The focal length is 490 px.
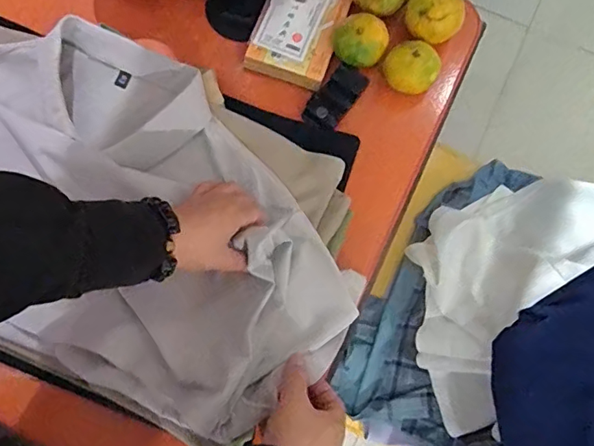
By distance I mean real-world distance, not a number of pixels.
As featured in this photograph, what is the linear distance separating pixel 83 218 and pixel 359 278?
0.918 ft

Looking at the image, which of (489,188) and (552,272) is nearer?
(552,272)

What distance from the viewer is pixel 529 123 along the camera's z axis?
1.235 meters

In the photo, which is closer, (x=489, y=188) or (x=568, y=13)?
(x=489, y=188)

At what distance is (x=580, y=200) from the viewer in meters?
0.630

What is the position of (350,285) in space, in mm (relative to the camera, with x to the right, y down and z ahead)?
(55, 65, 505)

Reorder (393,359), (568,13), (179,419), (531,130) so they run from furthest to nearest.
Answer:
1. (568,13)
2. (531,130)
3. (393,359)
4. (179,419)

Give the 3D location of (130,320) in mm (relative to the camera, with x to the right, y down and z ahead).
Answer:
(-165, 96, 480)

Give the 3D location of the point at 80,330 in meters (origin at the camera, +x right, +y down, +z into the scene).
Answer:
(-0.211, 0.105, 0.474)

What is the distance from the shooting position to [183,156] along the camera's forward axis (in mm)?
524

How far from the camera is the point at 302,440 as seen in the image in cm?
39.2

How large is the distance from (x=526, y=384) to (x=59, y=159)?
20.91 inches

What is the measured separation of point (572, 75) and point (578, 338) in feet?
3.441

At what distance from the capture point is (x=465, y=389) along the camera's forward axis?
26.08 inches

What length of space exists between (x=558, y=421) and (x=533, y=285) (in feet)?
0.532

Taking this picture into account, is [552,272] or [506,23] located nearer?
[552,272]

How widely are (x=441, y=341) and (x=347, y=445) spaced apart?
20.59 inches

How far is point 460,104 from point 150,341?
40.26 inches

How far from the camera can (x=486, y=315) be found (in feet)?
2.118

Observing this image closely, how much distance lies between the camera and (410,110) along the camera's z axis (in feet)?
1.850

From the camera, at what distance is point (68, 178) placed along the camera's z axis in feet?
1.566

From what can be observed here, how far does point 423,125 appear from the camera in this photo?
1.843 feet

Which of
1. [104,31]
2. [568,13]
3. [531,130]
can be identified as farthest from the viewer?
[568,13]
